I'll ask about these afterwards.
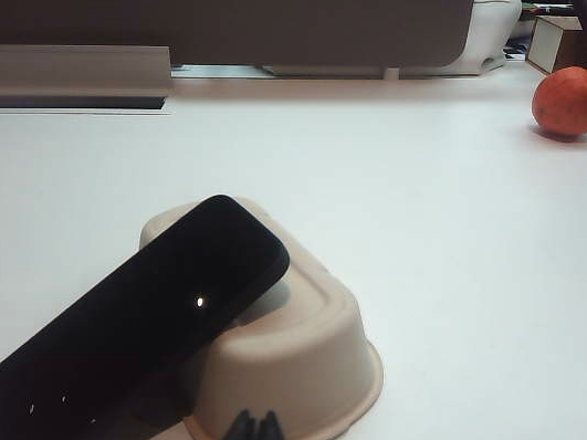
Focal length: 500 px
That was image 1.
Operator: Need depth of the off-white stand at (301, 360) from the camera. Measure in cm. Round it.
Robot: The distance between the lens and the off-white stand at (301, 360) is 24 cm.
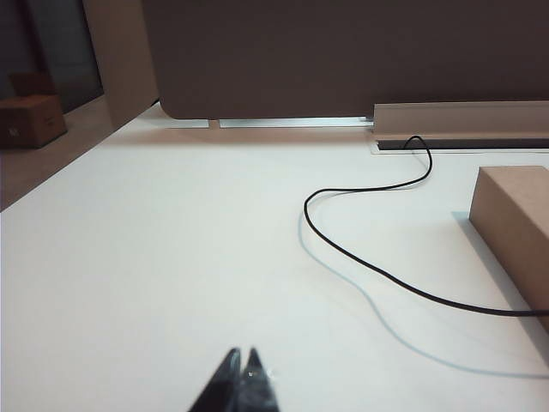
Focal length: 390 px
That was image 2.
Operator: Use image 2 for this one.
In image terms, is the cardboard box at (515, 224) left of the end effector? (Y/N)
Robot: N
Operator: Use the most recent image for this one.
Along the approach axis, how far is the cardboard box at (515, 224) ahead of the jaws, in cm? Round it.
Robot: The remaining forward travel before the fingers are even with the cardboard box at (515, 224) is 24 cm.
